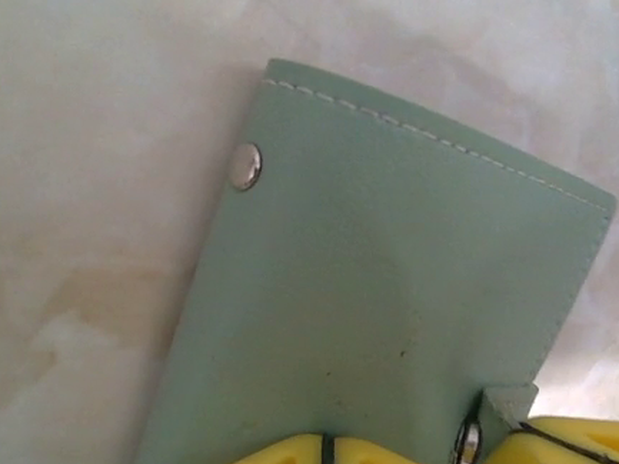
- Say which is more distant from the camera: the point at (491, 4) or the grey-green card holder at pixel (376, 300).
- Probably the point at (491, 4).
- Where along the depth axis is the metal snap at pixel (246, 167), counting from the camera (cm)?
- It's about 8.0 cm away.
- What distance separates the point at (451, 223) from the camera (cm)?
- Somewhere near 8.7 cm.
